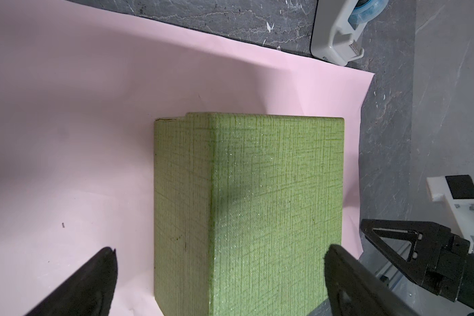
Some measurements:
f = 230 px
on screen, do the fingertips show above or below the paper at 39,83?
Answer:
below
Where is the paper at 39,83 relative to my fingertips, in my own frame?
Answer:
left: 9.9 centimetres; up: 5.3 centimetres; forward: 6.3 centimetres
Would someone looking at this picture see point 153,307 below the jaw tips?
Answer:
yes
